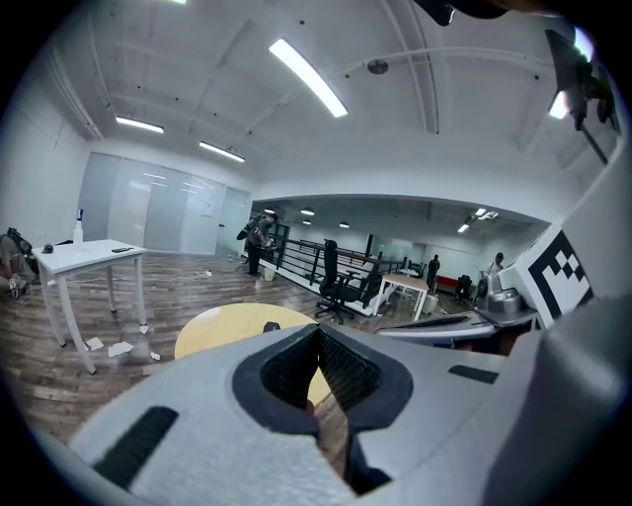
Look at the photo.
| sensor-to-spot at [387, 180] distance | 2.42 meters |
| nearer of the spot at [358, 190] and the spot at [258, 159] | The spot at [358, 190] |
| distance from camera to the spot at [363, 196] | 2.79 meters |
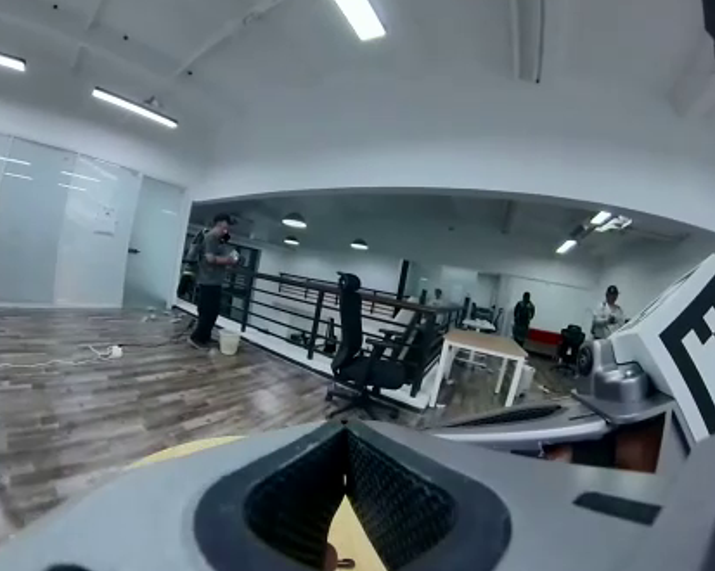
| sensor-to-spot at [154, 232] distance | 3.96 meters |
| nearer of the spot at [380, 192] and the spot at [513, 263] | The spot at [380, 192] |
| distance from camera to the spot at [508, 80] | 2.10 meters |
